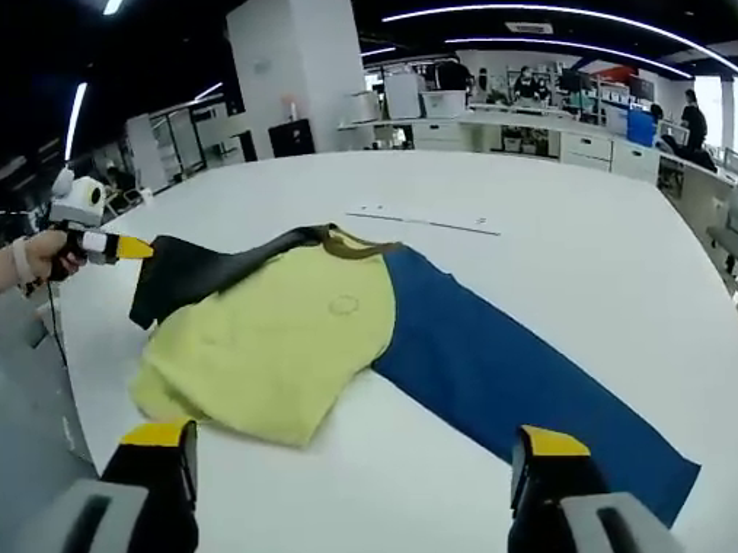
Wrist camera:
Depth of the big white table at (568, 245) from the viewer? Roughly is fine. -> Roughly 0.39m
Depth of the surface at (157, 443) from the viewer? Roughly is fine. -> Roughly 0.07m
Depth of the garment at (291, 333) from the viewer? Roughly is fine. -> Roughly 0.31m
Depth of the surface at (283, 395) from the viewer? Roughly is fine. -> Roughly 0.23m
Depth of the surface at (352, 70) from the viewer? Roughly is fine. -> Roughly 2.85m
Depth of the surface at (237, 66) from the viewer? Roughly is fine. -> Roughly 2.60m
